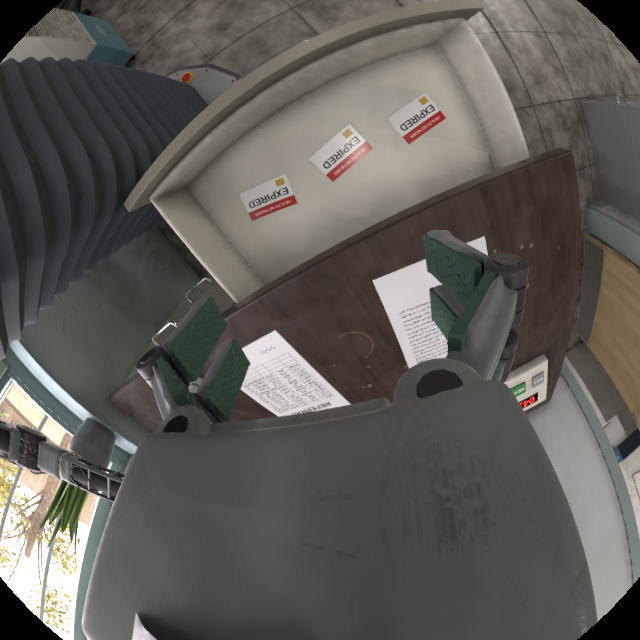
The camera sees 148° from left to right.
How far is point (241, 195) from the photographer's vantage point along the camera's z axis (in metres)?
0.365

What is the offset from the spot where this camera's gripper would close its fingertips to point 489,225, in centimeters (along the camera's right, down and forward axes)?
(19.2, -10.1, 9.4)

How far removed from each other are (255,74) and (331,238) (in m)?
0.290

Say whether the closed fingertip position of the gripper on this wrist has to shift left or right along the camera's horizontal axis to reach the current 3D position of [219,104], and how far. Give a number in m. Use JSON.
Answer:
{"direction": "left", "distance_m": 0.113}

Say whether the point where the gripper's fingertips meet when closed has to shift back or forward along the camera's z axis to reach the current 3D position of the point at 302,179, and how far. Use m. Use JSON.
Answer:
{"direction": "forward", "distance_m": 0.222}

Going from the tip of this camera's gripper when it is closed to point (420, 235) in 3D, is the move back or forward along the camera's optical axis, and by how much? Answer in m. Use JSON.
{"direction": "forward", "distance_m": 0.111}

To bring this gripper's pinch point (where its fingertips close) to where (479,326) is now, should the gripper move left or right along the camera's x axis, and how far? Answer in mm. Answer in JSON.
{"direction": "right", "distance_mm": 33}

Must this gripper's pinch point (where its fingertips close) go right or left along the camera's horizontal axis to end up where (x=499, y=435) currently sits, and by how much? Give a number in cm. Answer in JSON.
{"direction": "right", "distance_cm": 2.1}

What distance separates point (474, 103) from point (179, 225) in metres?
0.504

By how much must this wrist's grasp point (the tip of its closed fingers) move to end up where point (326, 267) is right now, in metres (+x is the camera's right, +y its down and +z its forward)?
(0.005, -0.051, 0.141)

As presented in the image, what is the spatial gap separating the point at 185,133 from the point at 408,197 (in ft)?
1.125

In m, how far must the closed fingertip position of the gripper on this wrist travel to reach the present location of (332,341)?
0.211

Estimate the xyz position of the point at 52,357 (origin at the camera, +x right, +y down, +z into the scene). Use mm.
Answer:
(-792, 111, 415)

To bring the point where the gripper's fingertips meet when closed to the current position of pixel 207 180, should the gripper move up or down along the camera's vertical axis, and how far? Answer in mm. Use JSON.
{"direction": "up", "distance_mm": 232}

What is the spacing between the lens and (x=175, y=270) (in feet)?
3.422

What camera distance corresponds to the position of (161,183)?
25.7 cm

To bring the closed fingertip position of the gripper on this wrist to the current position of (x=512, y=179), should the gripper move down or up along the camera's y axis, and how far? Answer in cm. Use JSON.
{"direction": "up", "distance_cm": 14.9}

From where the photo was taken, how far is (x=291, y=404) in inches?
17.21

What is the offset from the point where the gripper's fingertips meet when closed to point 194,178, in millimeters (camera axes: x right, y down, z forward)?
(-220, -238, 213)

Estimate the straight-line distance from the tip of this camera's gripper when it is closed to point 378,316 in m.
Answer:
0.193
